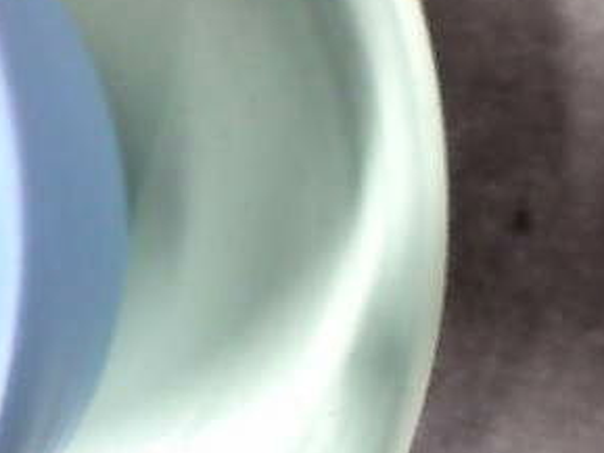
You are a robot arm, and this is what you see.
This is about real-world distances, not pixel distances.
The spot at pixel [145, 55] lies at a distance from the spot at pixel [462, 40] of about 2.2 inches.
Between the spot at pixel [47, 385] and the spot at pixel [322, 451], the distance is 1.8 inches.
Between the spot at pixel [36, 339] and the spot at pixel [462, 40], the one closer to the camera is the spot at pixel [36, 339].
A straight line from the spot at pixel [36, 339] to the spot at pixel [465, 80] would be 3.0 inches long.
Between the spot at pixel [322, 451] and the spot at pixel [47, 385], the one more in the foreground is the spot at pixel [47, 385].
The camera is separated from the spot at pixel [145, 55] by 6.7 inches.
